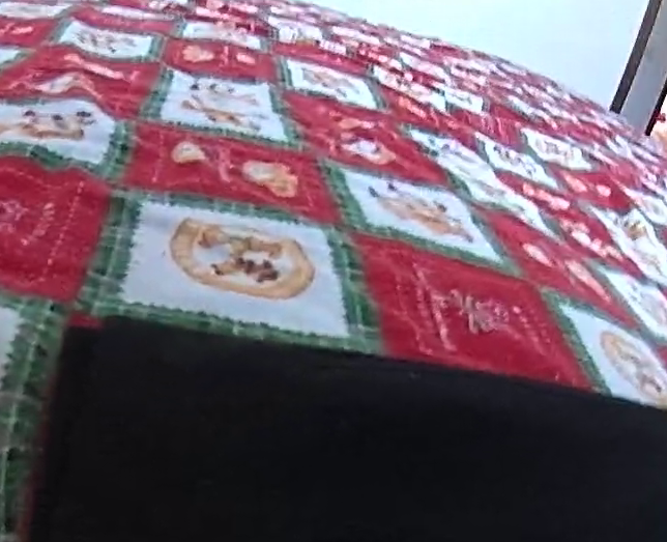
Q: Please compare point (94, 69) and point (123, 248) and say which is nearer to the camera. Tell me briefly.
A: Point (123, 248), by the look of it.
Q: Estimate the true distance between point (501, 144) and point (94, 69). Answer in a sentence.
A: I get 40.2 centimetres.
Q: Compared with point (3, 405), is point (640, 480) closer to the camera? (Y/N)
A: N
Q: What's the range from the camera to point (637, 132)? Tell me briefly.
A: 138.9 centimetres, roughly.
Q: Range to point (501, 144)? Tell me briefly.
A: Approximately 63.2 centimetres.
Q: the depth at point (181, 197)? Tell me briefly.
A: Approximately 25.2 centimetres.
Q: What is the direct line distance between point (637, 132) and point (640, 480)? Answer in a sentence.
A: My estimate is 144.7 centimetres.
